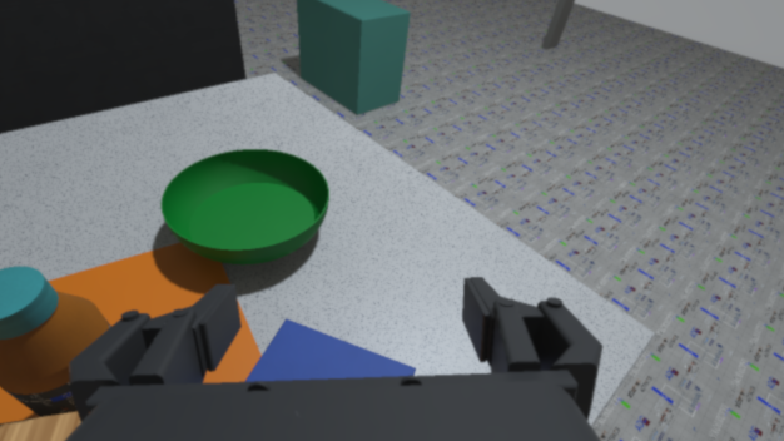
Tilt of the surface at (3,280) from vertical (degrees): 90
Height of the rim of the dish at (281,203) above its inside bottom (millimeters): 31
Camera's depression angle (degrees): 42
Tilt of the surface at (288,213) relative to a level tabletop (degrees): 0
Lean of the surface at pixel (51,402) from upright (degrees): 0
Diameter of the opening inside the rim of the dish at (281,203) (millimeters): 136
